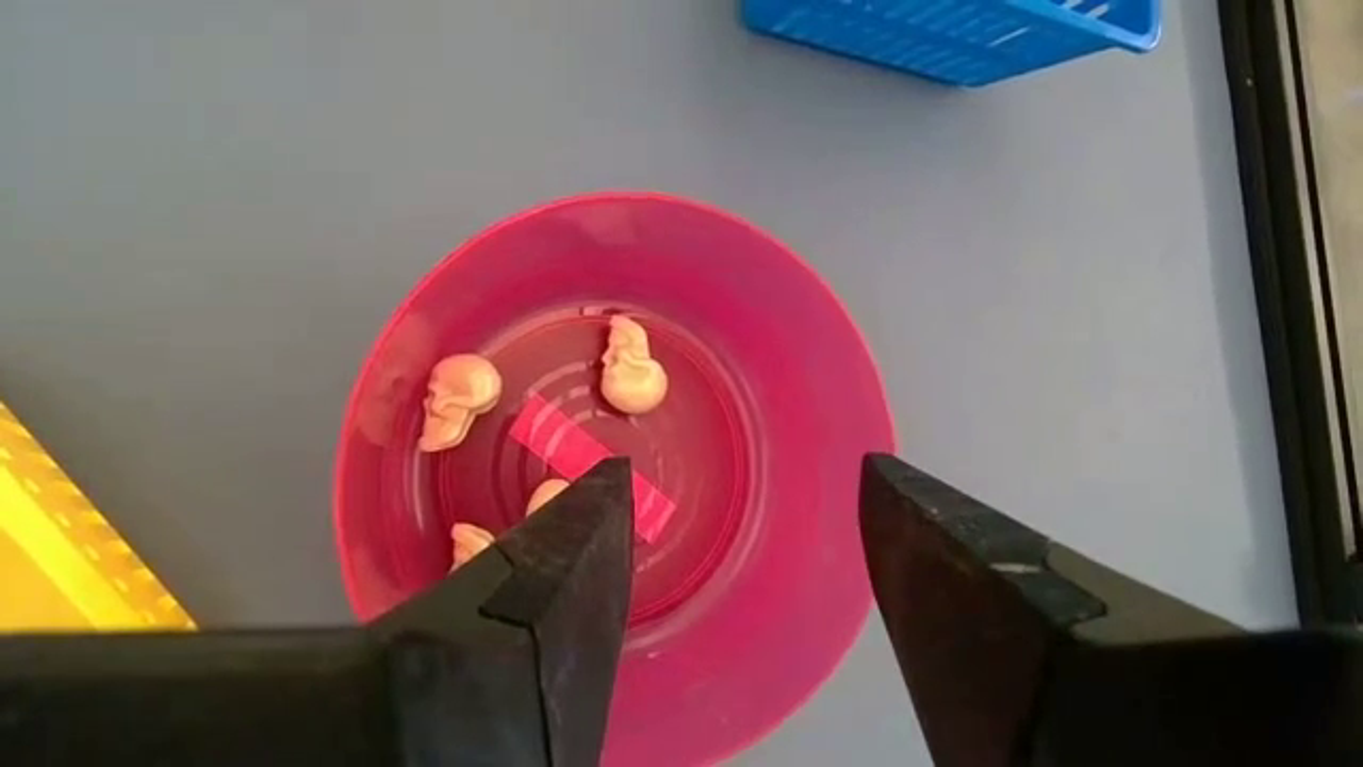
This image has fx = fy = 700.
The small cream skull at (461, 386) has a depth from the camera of 15.7 cm.
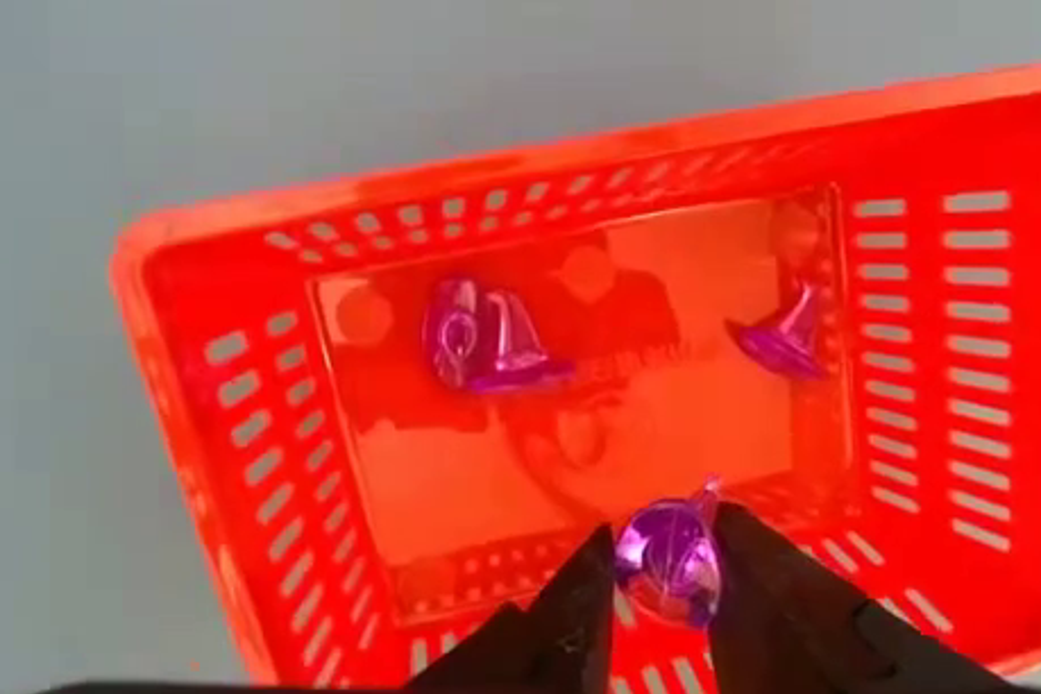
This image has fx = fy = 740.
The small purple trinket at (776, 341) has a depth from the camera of 17.2 cm.
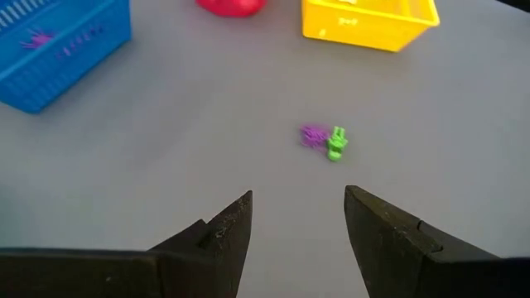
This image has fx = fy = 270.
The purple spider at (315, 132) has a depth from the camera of 26.7 cm.
